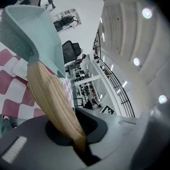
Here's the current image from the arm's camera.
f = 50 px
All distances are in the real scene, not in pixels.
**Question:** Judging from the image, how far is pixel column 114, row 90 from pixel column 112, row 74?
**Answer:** About 1.90 metres.

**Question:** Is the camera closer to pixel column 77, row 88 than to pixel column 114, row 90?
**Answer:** nope

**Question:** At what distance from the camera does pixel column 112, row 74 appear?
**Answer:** I'd estimate 4.56 metres.

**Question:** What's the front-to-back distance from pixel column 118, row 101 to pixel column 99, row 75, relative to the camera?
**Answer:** The gap is 1.31 metres.

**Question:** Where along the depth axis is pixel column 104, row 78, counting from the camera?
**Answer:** That's 4.10 metres.

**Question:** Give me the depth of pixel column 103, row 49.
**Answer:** The camera is 6.57 metres from pixel column 103, row 49.

